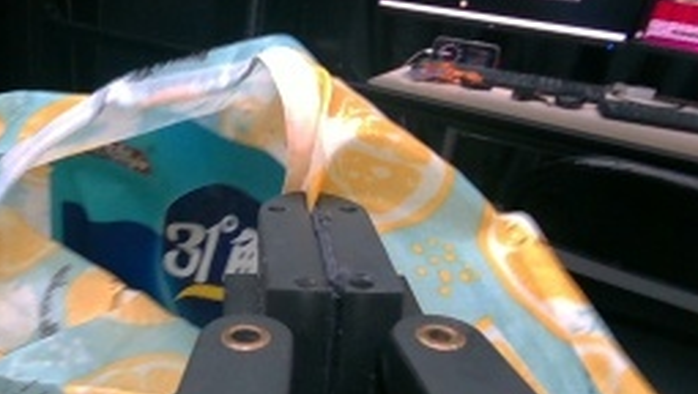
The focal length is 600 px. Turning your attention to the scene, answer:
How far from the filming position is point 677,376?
1.007m

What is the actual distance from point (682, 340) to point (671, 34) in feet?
2.415

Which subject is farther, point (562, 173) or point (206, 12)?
point (206, 12)

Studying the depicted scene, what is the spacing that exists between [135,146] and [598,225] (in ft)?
2.679

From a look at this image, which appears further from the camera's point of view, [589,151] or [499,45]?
[499,45]

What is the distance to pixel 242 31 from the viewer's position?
207.7cm

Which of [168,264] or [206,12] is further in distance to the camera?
[206,12]

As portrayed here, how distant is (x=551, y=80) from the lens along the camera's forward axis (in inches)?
60.21

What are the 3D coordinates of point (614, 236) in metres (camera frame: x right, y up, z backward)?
(0.369, -0.057, -0.906)

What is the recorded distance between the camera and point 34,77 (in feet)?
4.524

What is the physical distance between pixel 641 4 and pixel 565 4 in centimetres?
15.9

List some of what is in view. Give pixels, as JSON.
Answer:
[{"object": "printed film", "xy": [442, 233]}]

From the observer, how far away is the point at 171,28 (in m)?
1.563

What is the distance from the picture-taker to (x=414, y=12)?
1.686 m

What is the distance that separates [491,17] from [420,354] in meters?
1.654

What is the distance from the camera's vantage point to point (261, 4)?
205.2 cm

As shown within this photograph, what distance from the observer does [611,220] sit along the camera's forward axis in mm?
888

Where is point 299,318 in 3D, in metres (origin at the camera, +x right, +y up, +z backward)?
(-0.007, -0.016, -0.078)
